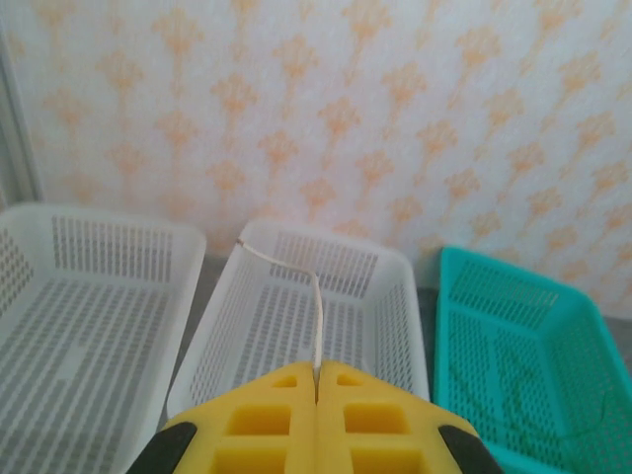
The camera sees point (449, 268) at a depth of 664 millimetres.
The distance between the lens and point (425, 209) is 622 millimetres.
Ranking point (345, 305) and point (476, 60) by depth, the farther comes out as point (345, 305).
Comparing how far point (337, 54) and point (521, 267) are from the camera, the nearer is point (337, 54).
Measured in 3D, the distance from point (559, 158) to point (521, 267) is 219 millimetres.
